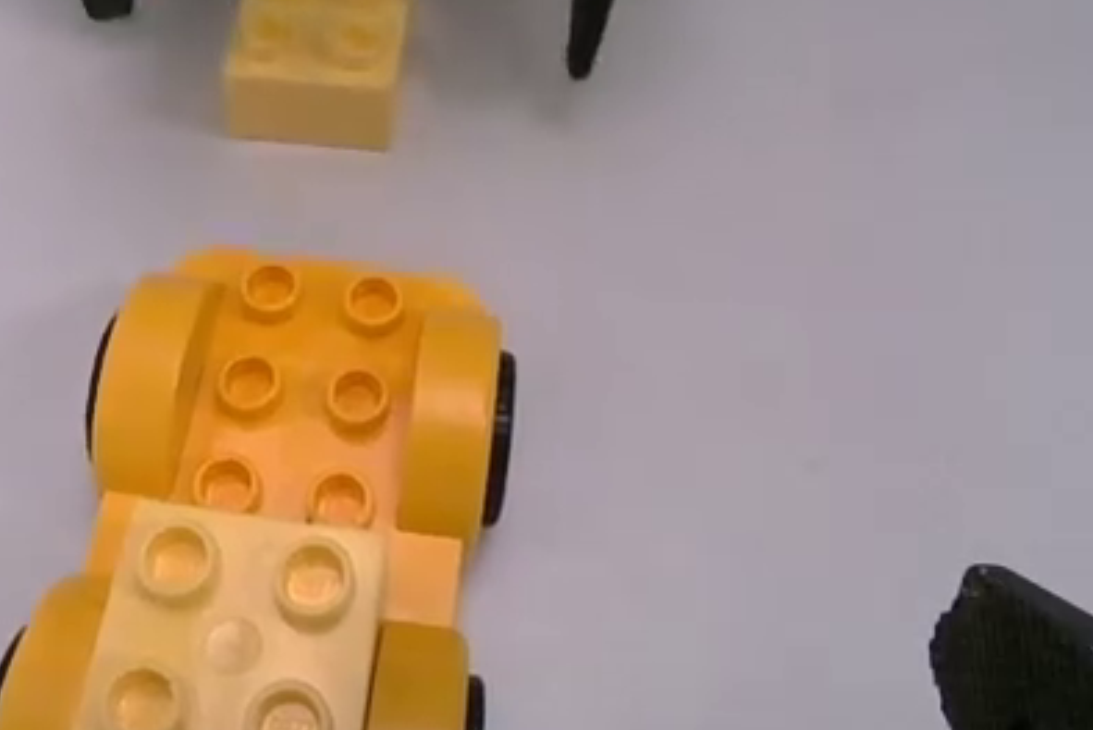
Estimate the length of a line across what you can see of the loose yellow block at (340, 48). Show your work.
Real size ≈ 3.2 cm
Endpoints: (230, 35), (404, 56)
Size in the image = √((404 − 230)² + (56 − 35)²) = 175 px
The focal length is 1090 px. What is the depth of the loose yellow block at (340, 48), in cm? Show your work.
Distance from the camera = focal length × real size ÷ size in the image = 1090 × 3.2 ÷ 175 = 19.9 cm
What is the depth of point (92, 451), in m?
0.152
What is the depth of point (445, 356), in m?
0.154
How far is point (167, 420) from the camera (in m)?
0.150
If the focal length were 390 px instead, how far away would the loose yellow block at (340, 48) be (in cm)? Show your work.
Distance from the camera = focal length × real size ÷ size in the image = 390 × 3.2 ÷ 175 = 7.1 cm
